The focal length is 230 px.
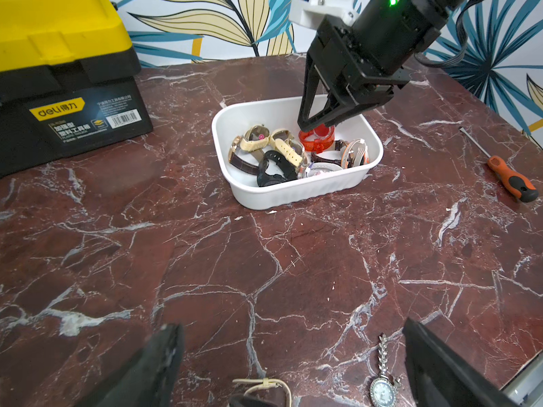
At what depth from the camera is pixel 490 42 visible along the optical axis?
1.769 feet

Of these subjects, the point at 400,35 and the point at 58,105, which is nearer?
the point at 400,35

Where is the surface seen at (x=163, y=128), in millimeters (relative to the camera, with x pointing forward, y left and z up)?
(422, 188, 124)

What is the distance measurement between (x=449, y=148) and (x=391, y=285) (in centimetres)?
33.6

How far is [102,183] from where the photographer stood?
356mm

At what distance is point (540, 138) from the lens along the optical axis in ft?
1.625

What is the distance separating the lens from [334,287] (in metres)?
0.290

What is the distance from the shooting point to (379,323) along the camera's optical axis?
0.881ft

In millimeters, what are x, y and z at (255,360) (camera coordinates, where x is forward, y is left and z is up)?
(248, 16, -158)

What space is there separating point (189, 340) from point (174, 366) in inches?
7.35

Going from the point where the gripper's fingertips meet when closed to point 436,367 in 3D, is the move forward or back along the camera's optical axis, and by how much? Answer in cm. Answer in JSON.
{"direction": "back", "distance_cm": 2.6}

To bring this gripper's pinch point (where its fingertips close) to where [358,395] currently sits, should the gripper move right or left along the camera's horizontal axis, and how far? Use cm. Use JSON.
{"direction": "right", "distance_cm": 8.3}

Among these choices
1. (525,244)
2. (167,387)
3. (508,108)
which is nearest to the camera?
(167,387)

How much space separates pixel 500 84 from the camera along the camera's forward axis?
1.772ft

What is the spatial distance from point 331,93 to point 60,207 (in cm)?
37.2

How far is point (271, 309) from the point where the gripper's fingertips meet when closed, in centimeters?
19.2

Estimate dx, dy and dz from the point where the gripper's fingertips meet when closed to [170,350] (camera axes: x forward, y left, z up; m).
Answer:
(-0.005, 0.047, -0.002)

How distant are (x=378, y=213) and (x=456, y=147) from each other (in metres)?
0.273

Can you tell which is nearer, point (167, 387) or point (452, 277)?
point (167, 387)

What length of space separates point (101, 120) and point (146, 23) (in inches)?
10.45

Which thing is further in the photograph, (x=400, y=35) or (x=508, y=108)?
(x=508, y=108)

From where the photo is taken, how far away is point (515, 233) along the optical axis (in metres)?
0.344

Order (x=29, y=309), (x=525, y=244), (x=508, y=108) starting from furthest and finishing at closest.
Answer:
(x=508, y=108), (x=525, y=244), (x=29, y=309)

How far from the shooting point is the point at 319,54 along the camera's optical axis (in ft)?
0.676

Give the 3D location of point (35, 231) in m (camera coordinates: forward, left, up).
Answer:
(0.313, 0.292, -0.033)

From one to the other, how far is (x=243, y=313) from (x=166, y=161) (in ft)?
0.832

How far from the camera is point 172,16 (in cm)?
49.1
